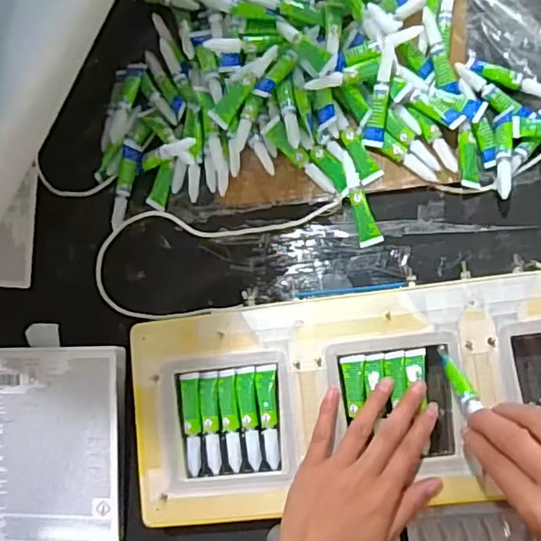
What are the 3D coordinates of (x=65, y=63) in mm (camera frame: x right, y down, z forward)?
(-144, -143, 427)

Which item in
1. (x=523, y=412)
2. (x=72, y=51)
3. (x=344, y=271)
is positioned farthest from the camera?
(x=344, y=271)

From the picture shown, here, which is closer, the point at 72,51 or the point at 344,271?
the point at 72,51

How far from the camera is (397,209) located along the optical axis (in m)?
0.499

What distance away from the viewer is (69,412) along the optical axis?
0.477 meters

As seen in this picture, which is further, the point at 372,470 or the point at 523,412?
the point at 372,470

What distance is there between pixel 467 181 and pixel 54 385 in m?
0.392

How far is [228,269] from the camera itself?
20.17 inches

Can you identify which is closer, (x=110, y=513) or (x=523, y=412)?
(x=523, y=412)

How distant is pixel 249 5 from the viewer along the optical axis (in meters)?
0.529

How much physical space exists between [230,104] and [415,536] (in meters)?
0.396

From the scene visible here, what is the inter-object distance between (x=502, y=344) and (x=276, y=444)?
0.636ft

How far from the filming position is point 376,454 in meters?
0.390

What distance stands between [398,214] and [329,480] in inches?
9.43

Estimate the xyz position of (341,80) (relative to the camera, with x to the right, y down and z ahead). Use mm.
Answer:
(62, -156, 494)

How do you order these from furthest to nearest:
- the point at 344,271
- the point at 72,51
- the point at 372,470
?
the point at 344,271, the point at 72,51, the point at 372,470

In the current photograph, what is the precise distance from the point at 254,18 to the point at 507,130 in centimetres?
24.3

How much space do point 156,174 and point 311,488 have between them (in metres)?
0.314

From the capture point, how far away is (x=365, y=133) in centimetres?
49.7

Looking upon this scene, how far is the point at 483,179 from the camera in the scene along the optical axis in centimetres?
49.2

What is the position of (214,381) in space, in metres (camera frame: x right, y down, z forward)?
(-0.045, 0.094, 0.456)

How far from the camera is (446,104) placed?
499 millimetres

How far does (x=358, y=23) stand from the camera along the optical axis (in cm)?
51.1
